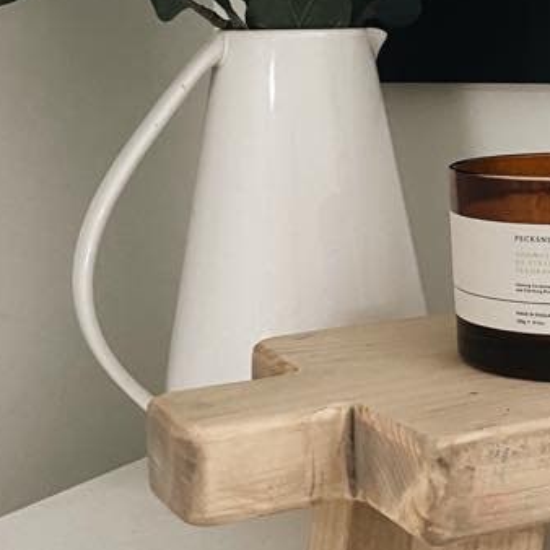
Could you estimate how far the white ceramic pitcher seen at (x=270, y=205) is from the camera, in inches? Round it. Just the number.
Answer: 37
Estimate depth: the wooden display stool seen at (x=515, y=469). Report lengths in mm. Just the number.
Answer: 733
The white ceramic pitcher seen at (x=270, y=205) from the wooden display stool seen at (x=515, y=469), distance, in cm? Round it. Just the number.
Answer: 25
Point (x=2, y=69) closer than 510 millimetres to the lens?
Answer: no
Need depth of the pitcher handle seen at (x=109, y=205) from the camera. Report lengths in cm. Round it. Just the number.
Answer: 94
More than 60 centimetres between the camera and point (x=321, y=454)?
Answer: yes
